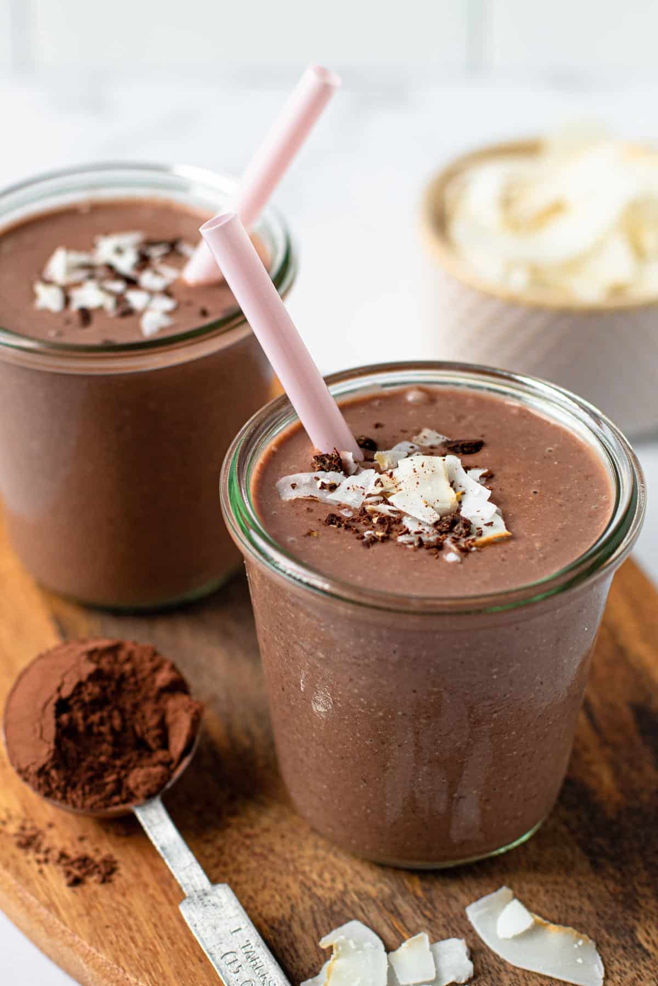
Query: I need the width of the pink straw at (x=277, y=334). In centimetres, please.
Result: approximately 0.7 cm
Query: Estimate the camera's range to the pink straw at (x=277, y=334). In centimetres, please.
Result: approximately 38.1 cm
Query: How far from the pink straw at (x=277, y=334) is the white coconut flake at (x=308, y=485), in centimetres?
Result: approximately 3.3 cm
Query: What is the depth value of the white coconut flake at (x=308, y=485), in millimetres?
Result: approximately 388 mm
